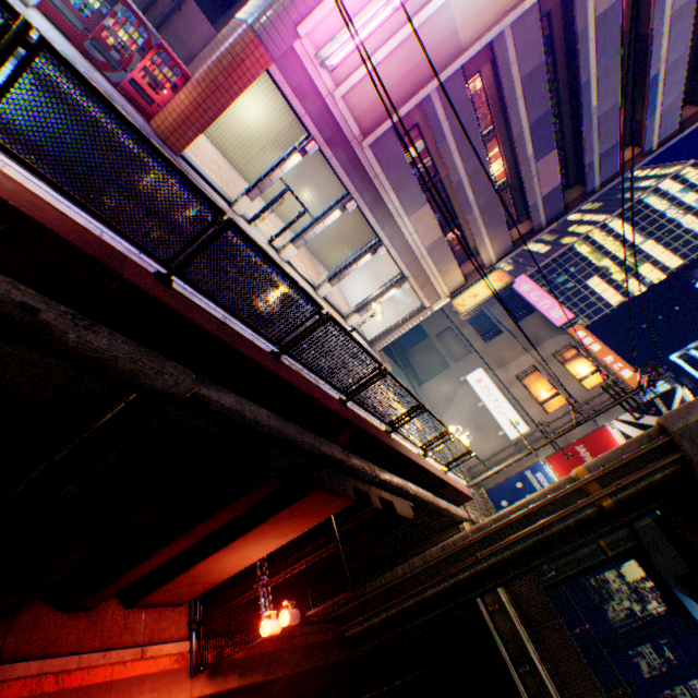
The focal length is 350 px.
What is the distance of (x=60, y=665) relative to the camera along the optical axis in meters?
6.92

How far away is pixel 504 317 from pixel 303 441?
26.9 metres

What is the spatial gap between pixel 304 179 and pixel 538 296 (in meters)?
20.5

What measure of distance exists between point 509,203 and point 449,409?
15.6 meters

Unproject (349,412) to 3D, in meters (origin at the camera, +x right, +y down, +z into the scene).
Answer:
(0.01, 1.46, 8.00)

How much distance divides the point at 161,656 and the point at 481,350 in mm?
26983

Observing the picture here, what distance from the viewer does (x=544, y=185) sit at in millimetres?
17656

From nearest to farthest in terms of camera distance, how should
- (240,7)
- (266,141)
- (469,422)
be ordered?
(240,7), (266,141), (469,422)

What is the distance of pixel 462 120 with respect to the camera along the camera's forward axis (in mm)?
14250

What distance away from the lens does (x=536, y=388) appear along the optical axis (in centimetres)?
2600

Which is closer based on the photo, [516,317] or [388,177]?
[388,177]

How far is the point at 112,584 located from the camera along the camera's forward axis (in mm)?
7301

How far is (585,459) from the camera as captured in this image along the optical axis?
23.0m

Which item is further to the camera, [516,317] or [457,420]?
[516,317]

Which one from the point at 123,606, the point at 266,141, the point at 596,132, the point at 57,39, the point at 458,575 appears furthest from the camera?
the point at 266,141

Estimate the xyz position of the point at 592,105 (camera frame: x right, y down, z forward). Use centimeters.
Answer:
(1084, -1084, 1552)

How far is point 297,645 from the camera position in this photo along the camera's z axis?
38.8ft

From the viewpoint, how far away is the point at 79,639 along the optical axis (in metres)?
7.39

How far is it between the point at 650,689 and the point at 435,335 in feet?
289

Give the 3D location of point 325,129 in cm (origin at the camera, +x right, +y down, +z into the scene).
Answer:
(-88, -827, 1314)

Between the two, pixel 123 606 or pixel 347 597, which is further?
pixel 347 597

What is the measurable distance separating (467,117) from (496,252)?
764cm

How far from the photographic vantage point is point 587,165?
1759cm
